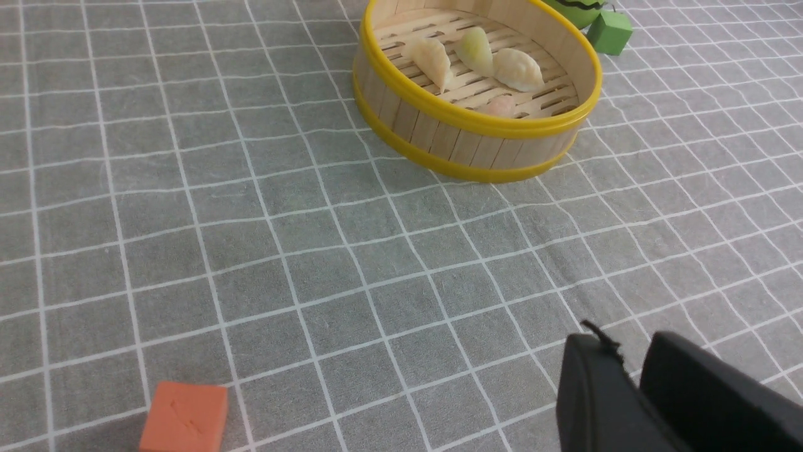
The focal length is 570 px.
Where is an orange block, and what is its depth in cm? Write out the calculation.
Pixel: (184, 417)
Edges: (147, 415), (225, 422)
Size in the image = sqrt((225 - 147)**2 + (422 - 415)**2) = 78 px
Real size ~ 3.8 cm
Distance from the camera = focal length * real size / size in the image = 570 * 3.8 / 78 = 27.8 cm
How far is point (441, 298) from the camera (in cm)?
41.5
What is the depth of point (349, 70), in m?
0.556
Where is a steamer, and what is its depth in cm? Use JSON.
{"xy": [465, 144], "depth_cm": 46.1}
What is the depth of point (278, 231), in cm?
41.8
